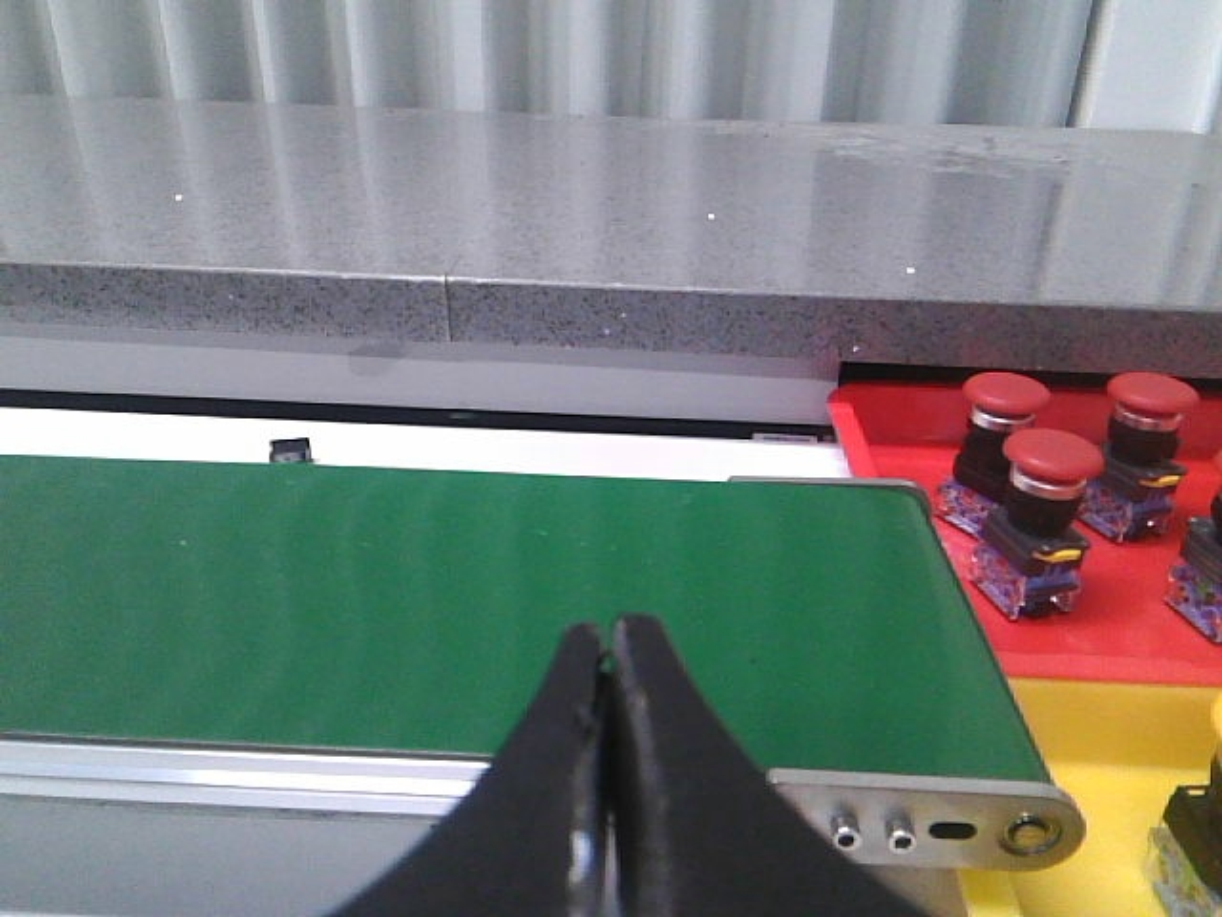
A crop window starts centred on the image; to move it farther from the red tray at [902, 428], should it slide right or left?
Left
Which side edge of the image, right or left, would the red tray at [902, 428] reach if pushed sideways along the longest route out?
Left
